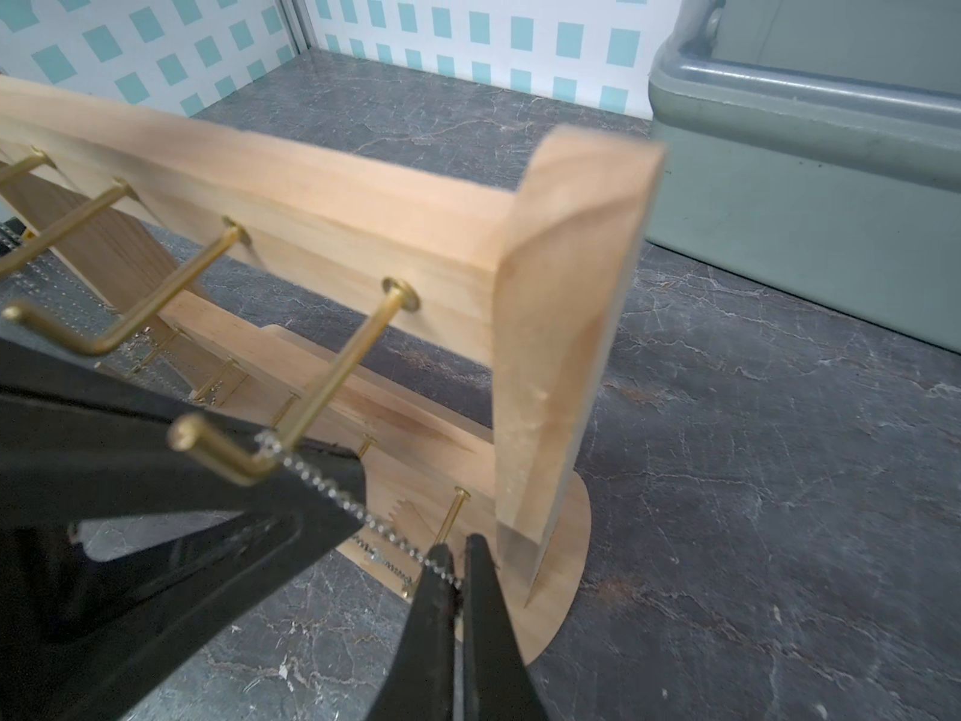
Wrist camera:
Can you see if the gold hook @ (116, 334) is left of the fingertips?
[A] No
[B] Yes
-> B
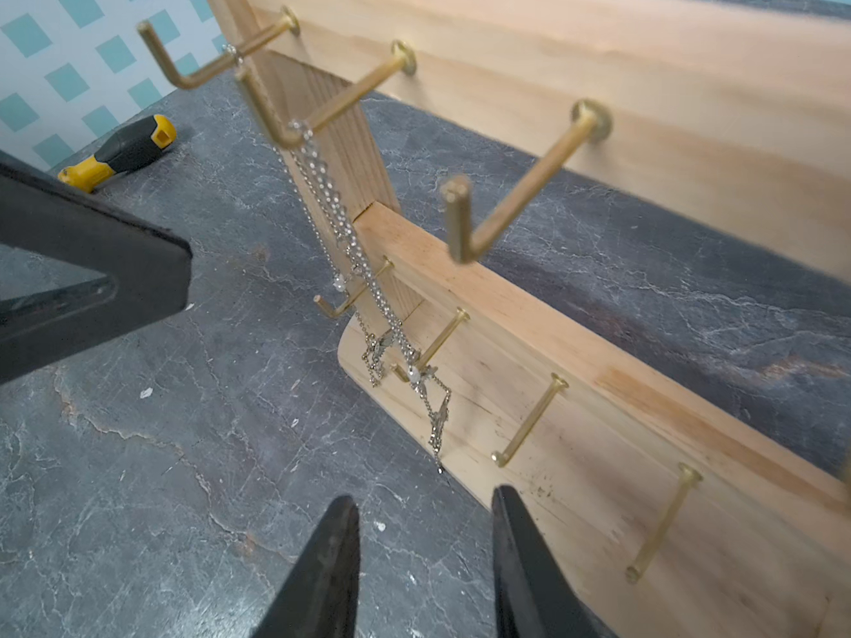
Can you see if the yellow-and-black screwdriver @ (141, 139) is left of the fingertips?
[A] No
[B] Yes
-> B
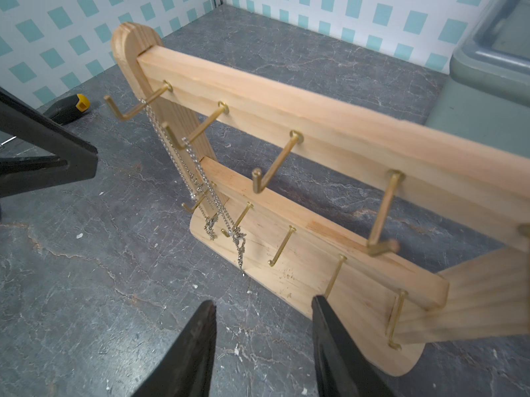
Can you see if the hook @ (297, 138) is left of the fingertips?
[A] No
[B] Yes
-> A
